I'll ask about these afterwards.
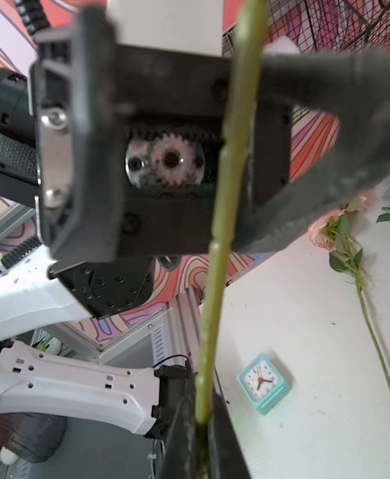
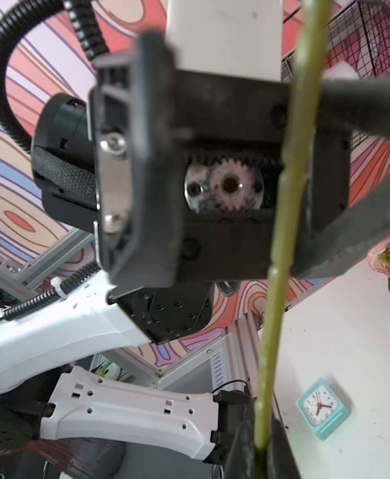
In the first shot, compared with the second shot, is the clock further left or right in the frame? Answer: Left.
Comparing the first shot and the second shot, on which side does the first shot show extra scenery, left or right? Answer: Right.
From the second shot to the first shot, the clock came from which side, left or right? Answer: Right.
